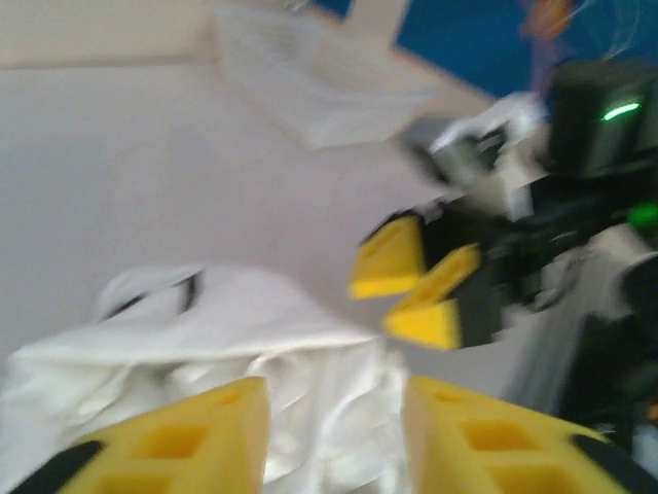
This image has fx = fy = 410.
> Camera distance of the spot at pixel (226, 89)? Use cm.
The depth is 67 centimetres.
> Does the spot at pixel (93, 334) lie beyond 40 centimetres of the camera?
no
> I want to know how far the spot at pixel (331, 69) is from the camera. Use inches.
I'd estimate 31 inches.
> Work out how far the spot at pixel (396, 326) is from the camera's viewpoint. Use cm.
23 centimetres.
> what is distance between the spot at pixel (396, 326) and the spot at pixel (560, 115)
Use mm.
approx 153 millimetres
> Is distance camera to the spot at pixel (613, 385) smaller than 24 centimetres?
no
